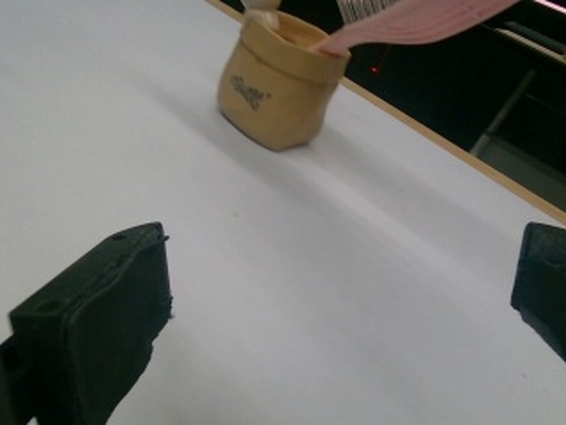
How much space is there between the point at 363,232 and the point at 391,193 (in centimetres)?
6.6

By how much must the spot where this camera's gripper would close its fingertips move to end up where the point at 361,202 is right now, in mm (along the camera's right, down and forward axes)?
(40, -13, 159)

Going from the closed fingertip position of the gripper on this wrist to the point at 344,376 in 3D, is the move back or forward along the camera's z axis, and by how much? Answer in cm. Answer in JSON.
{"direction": "forward", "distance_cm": 5.0}

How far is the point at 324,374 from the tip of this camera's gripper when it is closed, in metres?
0.078

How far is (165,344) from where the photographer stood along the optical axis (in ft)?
0.494

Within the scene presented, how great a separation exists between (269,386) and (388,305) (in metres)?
0.082

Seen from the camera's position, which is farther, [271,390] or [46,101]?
[46,101]

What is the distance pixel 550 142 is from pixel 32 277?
177.2 centimetres

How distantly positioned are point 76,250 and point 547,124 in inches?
68.42

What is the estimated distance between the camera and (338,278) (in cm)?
20.5

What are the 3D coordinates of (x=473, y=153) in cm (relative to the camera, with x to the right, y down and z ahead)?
(79.6, -24.8, 155.6)

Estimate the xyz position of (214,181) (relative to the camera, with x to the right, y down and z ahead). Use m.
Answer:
(-0.041, -0.019, 0.238)

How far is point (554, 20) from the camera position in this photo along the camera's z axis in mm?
1256

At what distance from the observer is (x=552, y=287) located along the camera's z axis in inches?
2.91

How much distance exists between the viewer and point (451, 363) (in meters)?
0.183

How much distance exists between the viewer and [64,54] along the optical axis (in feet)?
0.988

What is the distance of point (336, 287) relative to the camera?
199 mm

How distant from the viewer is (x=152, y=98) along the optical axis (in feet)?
0.956

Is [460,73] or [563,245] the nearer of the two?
[563,245]

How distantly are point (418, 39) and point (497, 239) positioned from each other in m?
0.174

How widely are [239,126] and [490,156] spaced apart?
1.580 metres

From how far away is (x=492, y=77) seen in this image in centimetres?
143.5

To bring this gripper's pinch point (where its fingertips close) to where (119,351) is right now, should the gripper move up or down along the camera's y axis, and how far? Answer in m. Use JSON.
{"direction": "down", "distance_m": 0.018}

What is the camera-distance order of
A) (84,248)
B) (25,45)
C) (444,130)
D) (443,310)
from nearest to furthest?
(84,248)
(443,310)
(25,45)
(444,130)

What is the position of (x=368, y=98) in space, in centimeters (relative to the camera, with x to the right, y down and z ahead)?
(11.3, -15.0, 49.8)

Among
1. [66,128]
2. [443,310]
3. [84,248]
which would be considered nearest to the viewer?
[84,248]

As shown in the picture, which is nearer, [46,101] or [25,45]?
[46,101]
